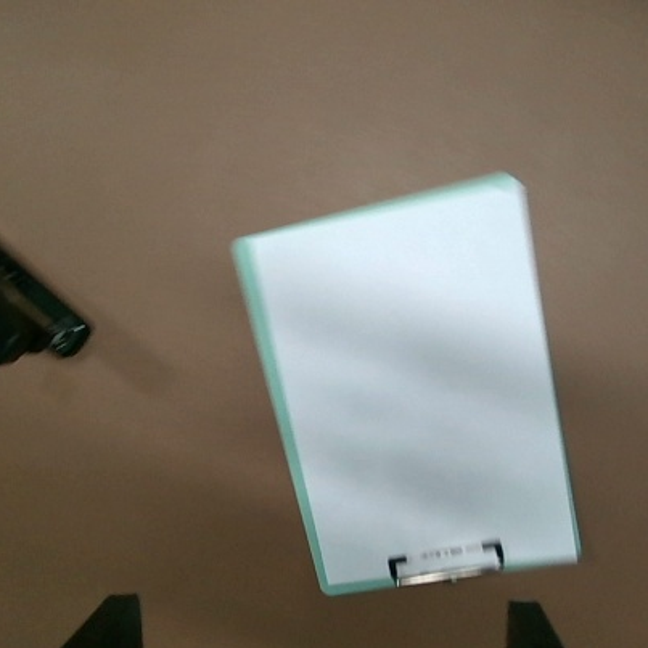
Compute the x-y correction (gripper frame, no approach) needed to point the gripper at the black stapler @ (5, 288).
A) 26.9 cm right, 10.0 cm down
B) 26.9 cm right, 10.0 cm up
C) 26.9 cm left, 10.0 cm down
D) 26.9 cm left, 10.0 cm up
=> D
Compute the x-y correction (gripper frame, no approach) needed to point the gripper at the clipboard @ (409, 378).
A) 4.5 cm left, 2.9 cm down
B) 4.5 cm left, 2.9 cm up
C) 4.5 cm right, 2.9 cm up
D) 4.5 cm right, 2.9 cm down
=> C
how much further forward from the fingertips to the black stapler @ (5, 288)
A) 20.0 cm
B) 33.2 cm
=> B
